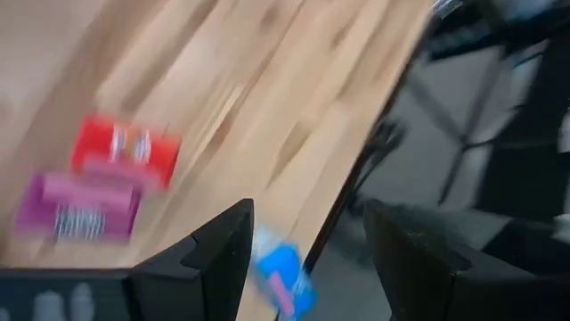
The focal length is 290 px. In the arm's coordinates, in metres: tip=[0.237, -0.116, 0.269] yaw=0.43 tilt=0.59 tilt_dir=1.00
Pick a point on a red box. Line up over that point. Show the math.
Red box: at (123, 152)
Spot straight below the gripper: (182, 170)
Gap right in the image: about -0.064 m
Gap up in the image: about 0.024 m
Image right, in the arm's axes = (cos(yaw), sin(yaw)) = (cos(0.43), sin(0.43)) = (0.909, 0.417)
Image up, in the arm's axes = (-sin(yaw), cos(yaw)) = (-0.417, 0.909)
Move = gap right * image right + gap up * image up = -0.064 * (0.909, 0.417) + 0.024 * (-0.417, 0.909) = (-0.068, -0.005) m
Goal = tip + move = (0.237, -0.116) + (-0.068, -0.005) = (0.169, -0.121) m
Length of the move = sqrt((-0.068)^2 + (-0.005)^2) = 0.068 m
Lined up before the move (within 0.02 m)? 0.068 >= 0.02, so no
